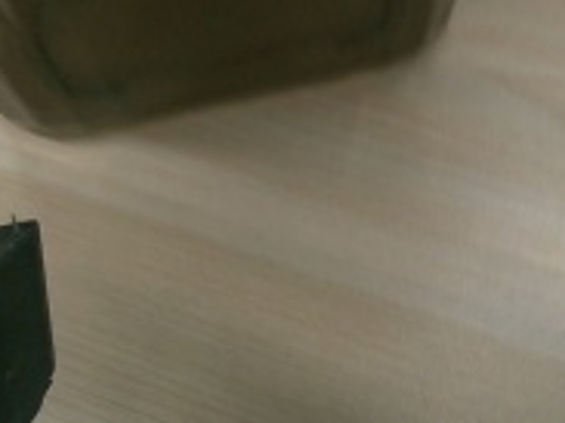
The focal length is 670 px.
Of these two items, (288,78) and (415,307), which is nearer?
(415,307)

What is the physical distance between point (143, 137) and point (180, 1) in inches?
1.74

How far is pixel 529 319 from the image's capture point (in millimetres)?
141

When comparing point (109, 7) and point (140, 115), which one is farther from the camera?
point (140, 115)

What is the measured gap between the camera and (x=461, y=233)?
152 mm

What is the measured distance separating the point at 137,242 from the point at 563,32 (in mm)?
126

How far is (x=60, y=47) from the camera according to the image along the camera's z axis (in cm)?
14.1

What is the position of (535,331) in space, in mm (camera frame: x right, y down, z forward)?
(54, 25, 140)

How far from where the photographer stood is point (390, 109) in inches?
6.71

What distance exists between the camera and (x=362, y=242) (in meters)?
0.153

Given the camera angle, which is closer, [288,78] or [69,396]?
[69,396]

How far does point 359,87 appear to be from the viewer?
17.4 centimetres

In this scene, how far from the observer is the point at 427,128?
0.167 m

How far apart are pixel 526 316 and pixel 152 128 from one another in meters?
0.100

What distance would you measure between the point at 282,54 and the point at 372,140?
3.1 centimetres

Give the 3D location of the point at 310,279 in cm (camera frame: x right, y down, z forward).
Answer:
(0.6, 1.5, 15.0)

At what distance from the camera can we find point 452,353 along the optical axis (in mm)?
139

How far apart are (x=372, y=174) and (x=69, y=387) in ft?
0.270

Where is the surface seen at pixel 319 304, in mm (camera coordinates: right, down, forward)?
(8, 20, 147)

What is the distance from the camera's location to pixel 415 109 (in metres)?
0.170

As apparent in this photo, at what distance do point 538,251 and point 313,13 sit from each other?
0.074 metres
